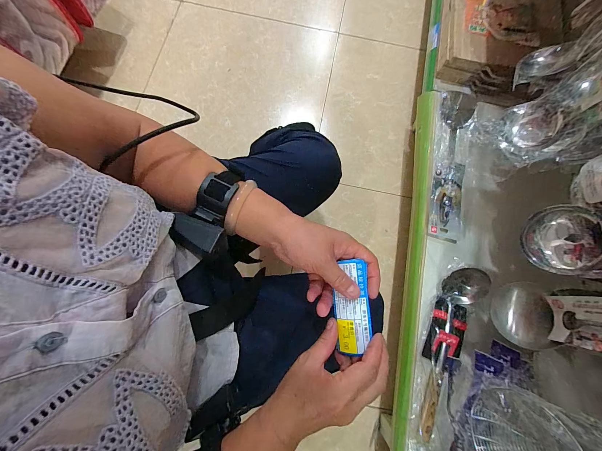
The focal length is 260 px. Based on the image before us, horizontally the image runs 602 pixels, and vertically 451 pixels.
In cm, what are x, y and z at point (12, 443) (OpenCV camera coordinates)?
(-14.2, 10.8, 12.7)

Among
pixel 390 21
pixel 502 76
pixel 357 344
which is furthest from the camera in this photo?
pixel 390 21

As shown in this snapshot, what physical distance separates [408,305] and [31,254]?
0.659 meters

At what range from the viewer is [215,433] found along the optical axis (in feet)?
0.898

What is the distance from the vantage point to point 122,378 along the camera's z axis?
171mm

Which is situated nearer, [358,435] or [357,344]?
[357,344]

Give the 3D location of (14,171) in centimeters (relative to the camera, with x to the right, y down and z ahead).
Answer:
(-16.4, -3.1, 14.8)

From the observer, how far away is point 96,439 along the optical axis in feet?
0.504

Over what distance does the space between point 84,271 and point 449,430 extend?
0.691m

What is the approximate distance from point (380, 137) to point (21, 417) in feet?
3.041

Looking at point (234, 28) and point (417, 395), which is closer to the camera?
point (417, 395)

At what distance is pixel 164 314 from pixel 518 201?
2.459 feet

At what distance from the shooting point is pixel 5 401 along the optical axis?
0.129m

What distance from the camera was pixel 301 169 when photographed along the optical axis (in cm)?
41.1

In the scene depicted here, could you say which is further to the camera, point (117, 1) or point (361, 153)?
point (117, 1)

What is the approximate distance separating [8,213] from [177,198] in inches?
5.71

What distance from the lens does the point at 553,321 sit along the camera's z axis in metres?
0.383

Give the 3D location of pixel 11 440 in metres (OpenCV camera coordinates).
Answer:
(-0.142, 0.106, 0.127)

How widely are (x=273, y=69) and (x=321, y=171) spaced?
68.2cm

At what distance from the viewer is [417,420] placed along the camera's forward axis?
486mm

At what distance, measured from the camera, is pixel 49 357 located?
14.8 cm

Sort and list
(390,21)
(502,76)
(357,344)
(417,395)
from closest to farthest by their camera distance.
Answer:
1. (357,344)
2. (417,395)
3. (502,76)
4. (390,21)

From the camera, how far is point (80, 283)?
0.164 meters
